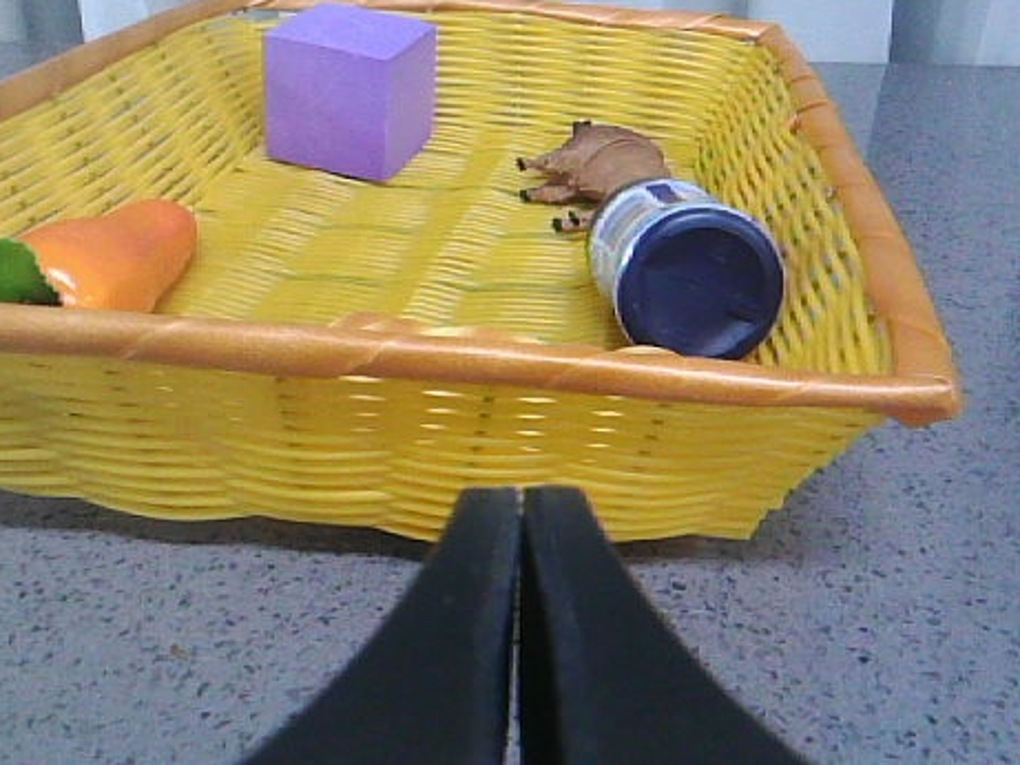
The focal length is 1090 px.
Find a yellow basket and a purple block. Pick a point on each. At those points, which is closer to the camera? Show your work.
Yellow basket: at (366, 350), depth: about 21.7 cm
Purple block: at (352, 71), depth: about 46.8 cm
Comparison: 21.7 < 46.8
Closer: yellow basket
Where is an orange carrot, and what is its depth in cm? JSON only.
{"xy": [120, 259], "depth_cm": 33.3}
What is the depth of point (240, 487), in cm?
25.9
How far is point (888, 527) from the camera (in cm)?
29.4
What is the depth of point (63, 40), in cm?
76.2
